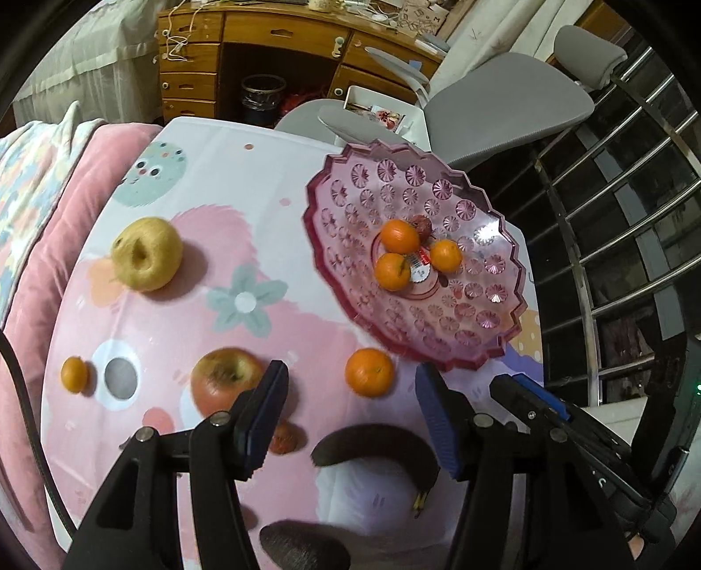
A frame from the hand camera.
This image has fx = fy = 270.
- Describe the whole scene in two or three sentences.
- A table with a colourful cartoon-patterned cover holds scattered fruit and a scalloped pink bowl with small orange fruits in it, with black gripper fingers in the foreground. Behind the table are a grey chair, a wooden desk with drawers and a dark waste bin. Pink bedding is on the left, and a window with metal bars is on the right.
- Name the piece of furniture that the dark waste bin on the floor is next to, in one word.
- Desk
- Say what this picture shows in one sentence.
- A robot gripper reaches over a table with a pastel patterned cover, where various fruits lie around a pink glass bowl holding a few orange fruits.
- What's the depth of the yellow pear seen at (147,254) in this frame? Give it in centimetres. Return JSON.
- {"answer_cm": 18.3}
